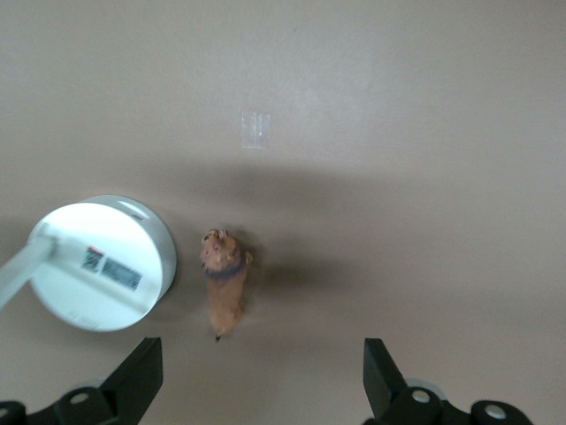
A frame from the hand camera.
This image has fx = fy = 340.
Prompt: Is the white round stand seen at x=99, y=262 nearer than 30 in to the camera or not?
Response: Yes.

Prompt: In three-dimensional space, how far apart are the point seen at x=222, y=282 and the white round stand seen at x=99, y=262?
Response: 4.9 in or so.

Prompt: distance camera the point seen at x=222, y=282
Response: Maybe 10.2 in.

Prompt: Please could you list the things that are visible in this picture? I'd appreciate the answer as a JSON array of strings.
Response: ["small brown animal figurine with a dark band around its neck", "white round object with a label and a white arm", "small piece of clear tape", "two black gripper fingers"]

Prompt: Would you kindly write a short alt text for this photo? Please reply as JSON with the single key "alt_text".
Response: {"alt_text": "View from above of a small brown animal figurine and a white round object on a plain beige surface, with two black gripper fingers at the bottom edge."}

Prompt: Depth to the spot at x=294, y=351, please.
Response: 13.6 in.

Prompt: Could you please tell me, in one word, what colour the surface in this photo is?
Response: Beige

